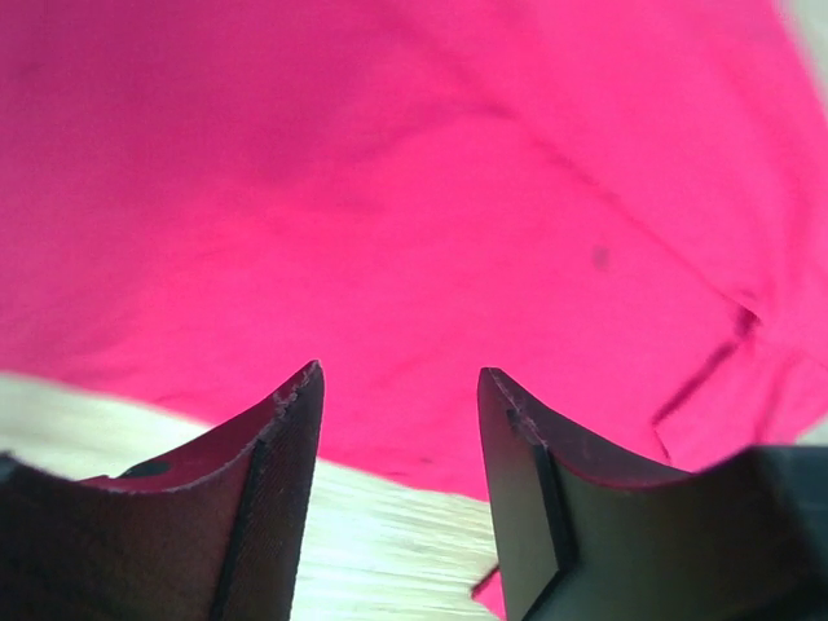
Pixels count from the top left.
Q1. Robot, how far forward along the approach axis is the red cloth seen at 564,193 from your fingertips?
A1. roughly 4.9 in

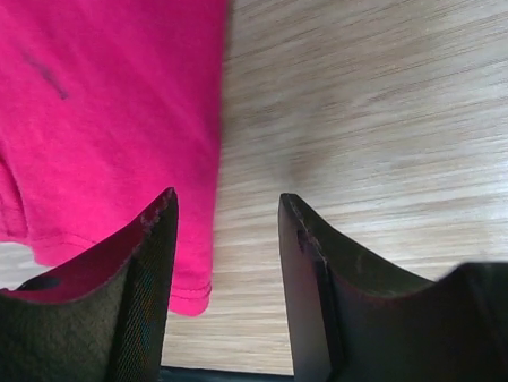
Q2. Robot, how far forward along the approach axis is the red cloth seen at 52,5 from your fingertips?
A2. roughly 1.4 in

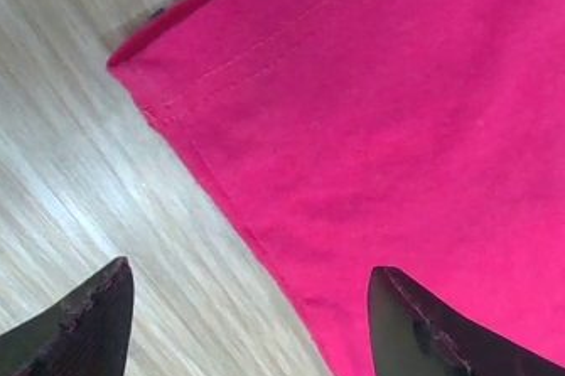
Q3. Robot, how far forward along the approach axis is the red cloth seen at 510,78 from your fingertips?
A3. roughly 2.5 in

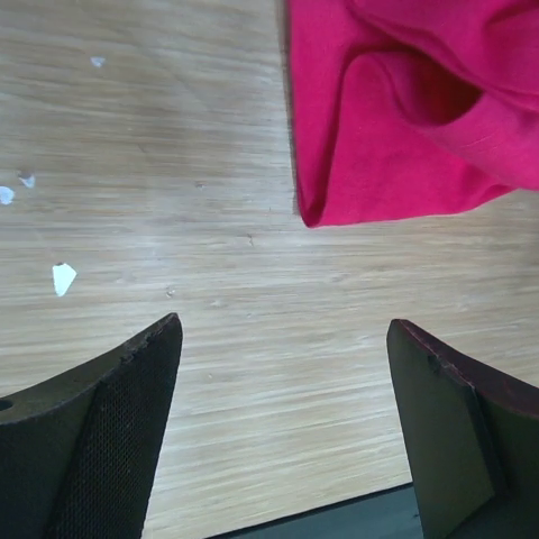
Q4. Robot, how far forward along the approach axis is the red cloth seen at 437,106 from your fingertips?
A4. roughly 3.5 in

